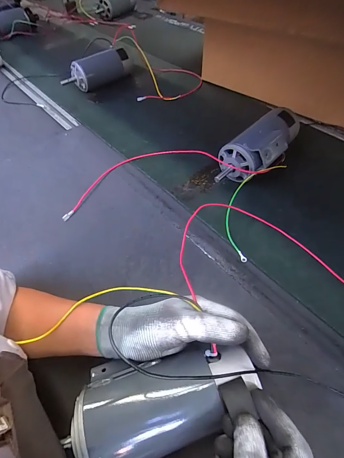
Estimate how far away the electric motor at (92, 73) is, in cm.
81.3
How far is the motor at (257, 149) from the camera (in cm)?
53.7
